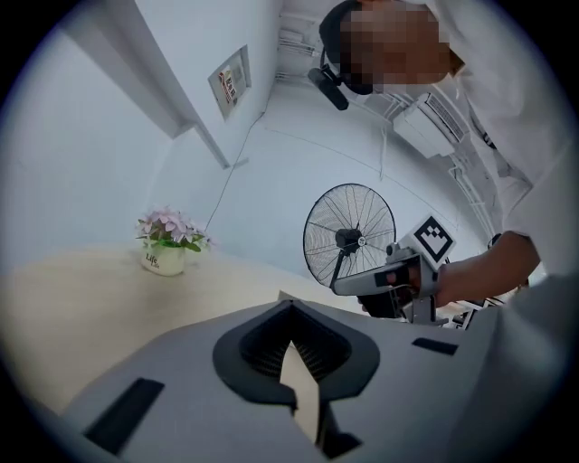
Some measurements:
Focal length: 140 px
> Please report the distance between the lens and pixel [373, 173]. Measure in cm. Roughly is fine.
162 centimeters.
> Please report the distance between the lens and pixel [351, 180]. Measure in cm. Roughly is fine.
158 centimeters.
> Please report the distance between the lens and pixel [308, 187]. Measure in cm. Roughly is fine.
152 centimeters.
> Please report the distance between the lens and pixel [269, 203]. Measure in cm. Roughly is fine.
147 centimeters.
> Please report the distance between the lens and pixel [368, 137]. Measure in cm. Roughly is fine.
160 centimeters.
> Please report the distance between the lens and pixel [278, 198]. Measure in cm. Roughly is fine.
149 centimeters.
